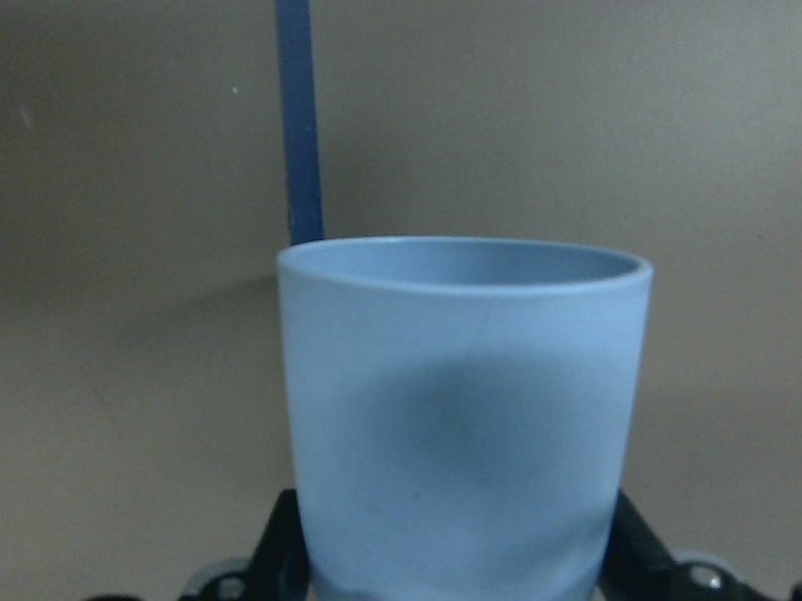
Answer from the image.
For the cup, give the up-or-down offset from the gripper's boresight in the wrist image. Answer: In the gripper frame, the vertical correction needed to align with the cup is 5.0 cm up.
